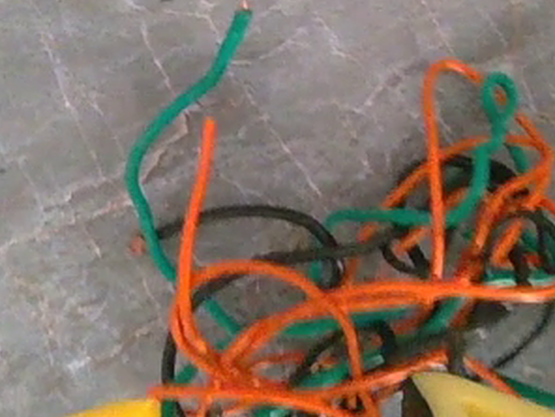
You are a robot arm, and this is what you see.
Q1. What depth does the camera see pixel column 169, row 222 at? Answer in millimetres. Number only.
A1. 167

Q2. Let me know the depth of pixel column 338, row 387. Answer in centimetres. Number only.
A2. 14.8

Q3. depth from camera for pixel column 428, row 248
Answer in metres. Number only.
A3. 0.163

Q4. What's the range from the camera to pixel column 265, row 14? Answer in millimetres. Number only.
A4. 162

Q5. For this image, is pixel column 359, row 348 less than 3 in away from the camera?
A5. No

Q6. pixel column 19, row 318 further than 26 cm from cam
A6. No

